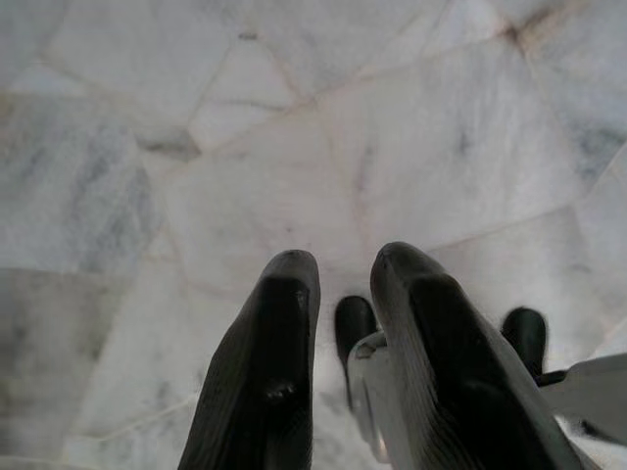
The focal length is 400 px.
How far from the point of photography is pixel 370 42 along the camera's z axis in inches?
27.80

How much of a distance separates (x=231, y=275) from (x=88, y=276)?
10.20 inches

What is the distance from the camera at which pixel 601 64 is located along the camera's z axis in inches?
26.89

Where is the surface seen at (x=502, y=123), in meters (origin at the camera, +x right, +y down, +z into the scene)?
(0.320, -0.200, 0.685)

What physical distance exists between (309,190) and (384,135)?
0.535 feet

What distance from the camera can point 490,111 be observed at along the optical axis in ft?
2.26

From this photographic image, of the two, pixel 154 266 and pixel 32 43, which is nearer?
pixel 154 266

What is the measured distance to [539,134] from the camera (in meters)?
0.68

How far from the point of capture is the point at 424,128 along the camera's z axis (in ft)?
2.27

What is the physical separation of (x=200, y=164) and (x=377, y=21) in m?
0.41

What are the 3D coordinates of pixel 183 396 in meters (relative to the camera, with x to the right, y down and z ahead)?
(-0.230, 0.269, 0.680)

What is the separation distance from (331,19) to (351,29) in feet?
0.14

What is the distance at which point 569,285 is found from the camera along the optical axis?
659 millimetres

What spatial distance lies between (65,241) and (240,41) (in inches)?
18.97

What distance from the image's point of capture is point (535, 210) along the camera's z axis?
0.67 m

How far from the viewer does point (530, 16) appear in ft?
2.28

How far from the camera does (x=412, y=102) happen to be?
0.69m

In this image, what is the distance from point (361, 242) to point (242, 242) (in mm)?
205

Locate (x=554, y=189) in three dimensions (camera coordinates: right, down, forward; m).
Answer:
(0.402, -0.085, 0.672)

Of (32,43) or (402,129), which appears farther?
(32,43)
